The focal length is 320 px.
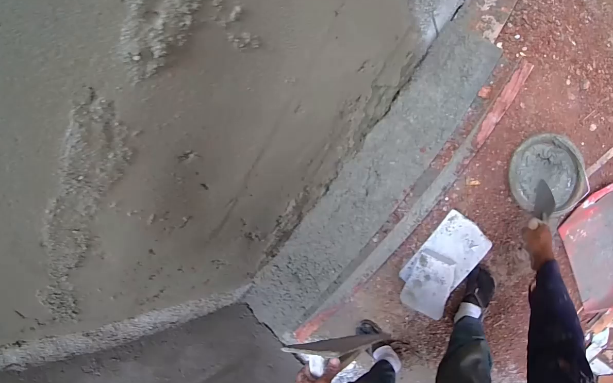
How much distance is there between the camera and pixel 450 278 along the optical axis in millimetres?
964

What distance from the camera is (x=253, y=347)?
4.273 feet

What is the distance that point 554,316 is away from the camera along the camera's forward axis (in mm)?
348

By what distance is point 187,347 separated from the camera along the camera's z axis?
110.2cm

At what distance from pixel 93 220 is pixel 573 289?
1.423 metres

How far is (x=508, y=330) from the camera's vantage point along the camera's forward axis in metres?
0.939

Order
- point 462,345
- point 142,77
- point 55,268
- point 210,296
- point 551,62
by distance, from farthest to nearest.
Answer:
point 210,296 → point 551,62 → point 462,345 → point 55,268 → point 142,77

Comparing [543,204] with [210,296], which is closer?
[543,204]

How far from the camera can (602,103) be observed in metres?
0.728

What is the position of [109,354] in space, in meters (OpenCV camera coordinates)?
(-0.683, 0.581, 0.833)

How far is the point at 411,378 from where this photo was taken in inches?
45.43

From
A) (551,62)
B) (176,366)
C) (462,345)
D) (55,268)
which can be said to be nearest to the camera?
(55,268)

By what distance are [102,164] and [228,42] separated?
0.285 meters

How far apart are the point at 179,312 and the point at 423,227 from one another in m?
0.982

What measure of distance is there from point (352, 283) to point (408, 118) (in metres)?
0.672

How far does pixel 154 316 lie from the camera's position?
957mm

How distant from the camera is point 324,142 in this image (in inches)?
36.98

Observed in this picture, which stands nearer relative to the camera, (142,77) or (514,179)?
(142,77)

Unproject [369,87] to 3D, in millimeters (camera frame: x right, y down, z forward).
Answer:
(188, -308, 891)

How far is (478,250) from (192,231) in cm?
90.0

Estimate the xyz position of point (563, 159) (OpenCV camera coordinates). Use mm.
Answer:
(798, -80, 740)

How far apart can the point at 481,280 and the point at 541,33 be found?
3.096 ft

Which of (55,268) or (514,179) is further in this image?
(514,179)
